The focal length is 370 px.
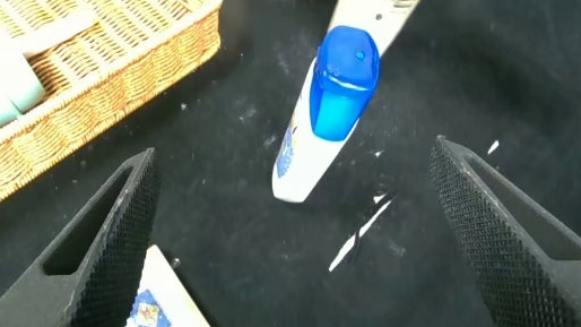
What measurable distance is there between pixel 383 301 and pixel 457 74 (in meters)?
0.27

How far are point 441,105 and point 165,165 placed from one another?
293 millimetres

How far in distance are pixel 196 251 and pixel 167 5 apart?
0.26 metres

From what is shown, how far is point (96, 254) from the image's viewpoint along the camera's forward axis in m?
0.07

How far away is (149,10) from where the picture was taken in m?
0.37

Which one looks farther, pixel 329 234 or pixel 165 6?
pixel 165 6

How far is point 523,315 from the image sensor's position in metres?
0.08

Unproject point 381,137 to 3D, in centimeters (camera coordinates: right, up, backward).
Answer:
(9.0, 2.6, -37.3)

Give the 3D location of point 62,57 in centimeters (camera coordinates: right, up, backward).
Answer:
(-21.6, 10.1, -33.1)

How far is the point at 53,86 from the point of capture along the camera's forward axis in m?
0.32

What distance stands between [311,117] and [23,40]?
0.29 metres

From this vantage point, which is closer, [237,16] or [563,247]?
[563,247]

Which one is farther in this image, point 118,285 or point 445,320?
point 445,320

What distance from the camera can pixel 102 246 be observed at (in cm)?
7.6

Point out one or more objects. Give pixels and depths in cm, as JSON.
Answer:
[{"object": "box", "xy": [165, 323], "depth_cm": 25.3}, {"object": "bottle", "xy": [320, 113], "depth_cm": 19.8}]

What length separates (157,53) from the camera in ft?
0.98

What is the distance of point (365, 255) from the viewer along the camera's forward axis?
321 millimetres

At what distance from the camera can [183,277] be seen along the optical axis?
283 mm
